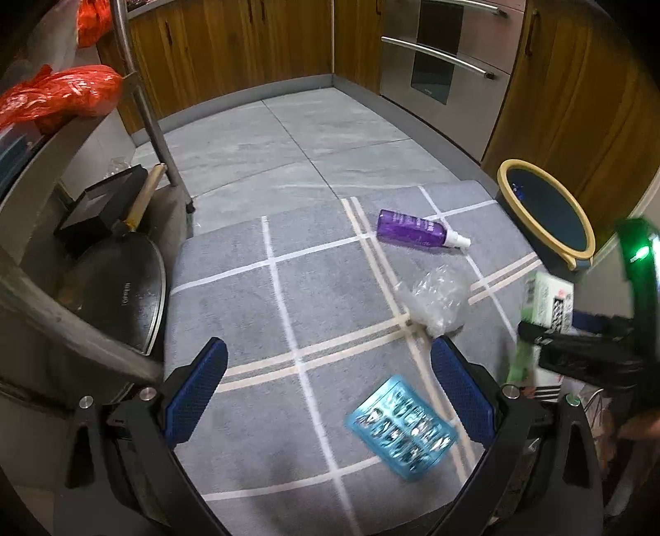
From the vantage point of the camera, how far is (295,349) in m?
0.245

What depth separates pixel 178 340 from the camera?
24.3cm

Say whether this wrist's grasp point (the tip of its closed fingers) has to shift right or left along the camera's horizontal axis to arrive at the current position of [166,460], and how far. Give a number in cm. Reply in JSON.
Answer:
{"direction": "left", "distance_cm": 3.8}

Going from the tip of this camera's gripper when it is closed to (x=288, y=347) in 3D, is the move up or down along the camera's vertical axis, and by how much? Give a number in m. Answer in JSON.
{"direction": "down", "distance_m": 0.044}

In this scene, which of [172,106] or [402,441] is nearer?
[402,441]

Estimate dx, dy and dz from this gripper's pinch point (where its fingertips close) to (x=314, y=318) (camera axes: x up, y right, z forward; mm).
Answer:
(-17, -13, 134)

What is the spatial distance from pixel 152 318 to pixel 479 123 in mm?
888

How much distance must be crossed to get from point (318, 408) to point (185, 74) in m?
1.454

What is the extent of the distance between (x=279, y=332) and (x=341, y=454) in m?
0.139

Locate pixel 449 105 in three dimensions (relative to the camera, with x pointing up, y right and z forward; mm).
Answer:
(537, 400, 628)

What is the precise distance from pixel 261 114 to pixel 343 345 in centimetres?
120.4

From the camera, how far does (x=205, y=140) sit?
3.094 feet

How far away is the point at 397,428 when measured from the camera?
194 millimetres

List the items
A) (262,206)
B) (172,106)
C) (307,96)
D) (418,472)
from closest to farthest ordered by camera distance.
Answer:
(418,472) < (262,206) < (172,106) < (307,96)

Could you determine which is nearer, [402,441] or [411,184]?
[402,441]

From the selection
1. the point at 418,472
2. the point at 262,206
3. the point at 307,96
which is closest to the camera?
the point at 418,472

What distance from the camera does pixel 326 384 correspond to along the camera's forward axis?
22.7cm

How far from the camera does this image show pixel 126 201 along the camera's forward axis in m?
0.384

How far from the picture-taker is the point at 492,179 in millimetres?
613

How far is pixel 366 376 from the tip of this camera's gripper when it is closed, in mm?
128

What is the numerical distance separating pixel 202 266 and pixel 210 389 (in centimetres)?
24.7

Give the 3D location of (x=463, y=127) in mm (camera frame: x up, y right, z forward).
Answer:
(453, 434, 625)

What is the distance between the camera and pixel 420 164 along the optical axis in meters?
0.795

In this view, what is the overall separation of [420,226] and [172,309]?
0.319 metres

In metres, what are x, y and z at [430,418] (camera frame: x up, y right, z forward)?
(-0.141, 0.098, 0.197)

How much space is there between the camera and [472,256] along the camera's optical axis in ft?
1.001

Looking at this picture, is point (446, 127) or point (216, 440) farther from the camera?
point (446, 127)
